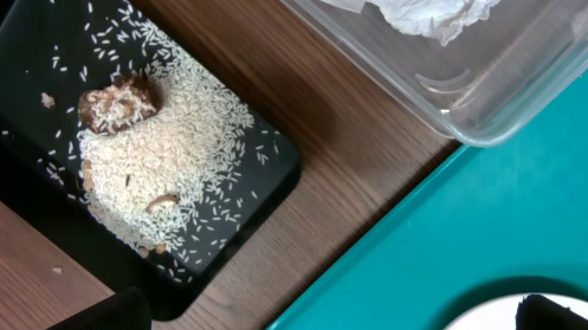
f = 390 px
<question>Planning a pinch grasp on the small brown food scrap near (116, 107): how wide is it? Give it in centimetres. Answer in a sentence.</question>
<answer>The real width of the small brown food scrap near (116, 107) is roughly 3.1 cm.</answer>
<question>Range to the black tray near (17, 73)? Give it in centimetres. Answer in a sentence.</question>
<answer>The black tray near (17, 73) lies at roughly 31.2 cm from the camera.</answer>
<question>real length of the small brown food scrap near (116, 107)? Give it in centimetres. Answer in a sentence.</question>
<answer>The estimated length of the small brown food scrap near (116, 107) is 6.2 cm.</answer>
